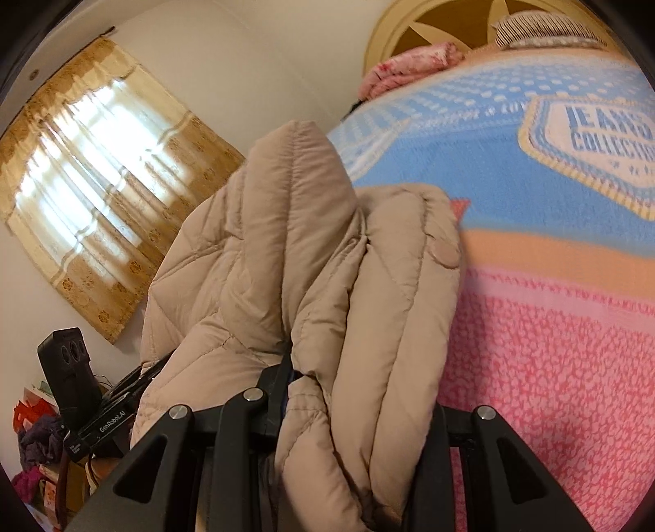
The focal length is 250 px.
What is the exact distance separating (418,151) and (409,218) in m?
0.337

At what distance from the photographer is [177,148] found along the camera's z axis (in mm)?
1227

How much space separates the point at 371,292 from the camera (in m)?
0.096

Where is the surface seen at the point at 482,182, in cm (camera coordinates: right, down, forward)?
(17.7, -11.5, 23.8)

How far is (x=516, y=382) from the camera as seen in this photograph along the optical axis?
114mm

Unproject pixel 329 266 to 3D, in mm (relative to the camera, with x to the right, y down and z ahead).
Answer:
(-1, -7, 117)

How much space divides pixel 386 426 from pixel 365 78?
1447mm

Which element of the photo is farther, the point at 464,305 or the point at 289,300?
the point at 464,305

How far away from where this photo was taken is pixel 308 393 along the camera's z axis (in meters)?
0.081

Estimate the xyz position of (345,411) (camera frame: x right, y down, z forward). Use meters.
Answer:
(0.005, 0.041, 0.072)

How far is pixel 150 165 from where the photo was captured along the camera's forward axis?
113.8 centimetres

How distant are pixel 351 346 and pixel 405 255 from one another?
4.5 centimetres

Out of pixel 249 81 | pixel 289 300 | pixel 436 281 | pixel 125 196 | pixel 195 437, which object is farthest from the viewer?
pixel 249 81

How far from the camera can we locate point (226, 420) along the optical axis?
0.063 m

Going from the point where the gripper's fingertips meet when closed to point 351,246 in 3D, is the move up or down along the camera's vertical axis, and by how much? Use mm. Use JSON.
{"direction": "up", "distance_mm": 53}

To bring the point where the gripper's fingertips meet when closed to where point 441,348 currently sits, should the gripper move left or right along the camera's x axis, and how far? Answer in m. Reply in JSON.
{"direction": "right", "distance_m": 0.034}

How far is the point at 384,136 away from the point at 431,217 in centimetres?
52.5

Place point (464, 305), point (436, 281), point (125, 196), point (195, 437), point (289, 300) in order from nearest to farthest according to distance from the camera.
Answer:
1. point (195, 437)
2. point (436, 281)
3. point (289, 300)
4. point (464, 305)
5. point (125, 196)

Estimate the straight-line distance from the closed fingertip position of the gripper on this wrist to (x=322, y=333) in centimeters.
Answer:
3.9

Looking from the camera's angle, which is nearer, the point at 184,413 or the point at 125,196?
the point at 184,413

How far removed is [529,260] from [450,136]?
304 millimetres

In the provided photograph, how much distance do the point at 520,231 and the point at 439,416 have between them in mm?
192

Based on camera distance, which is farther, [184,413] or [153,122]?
[153,122]

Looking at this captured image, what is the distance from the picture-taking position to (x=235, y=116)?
146.1 centimetres

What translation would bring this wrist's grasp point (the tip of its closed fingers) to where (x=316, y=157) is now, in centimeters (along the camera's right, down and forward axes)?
(-0.9, -10.6, 0.1)

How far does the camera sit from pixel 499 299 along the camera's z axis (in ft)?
0.514

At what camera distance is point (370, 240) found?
4.78 inches
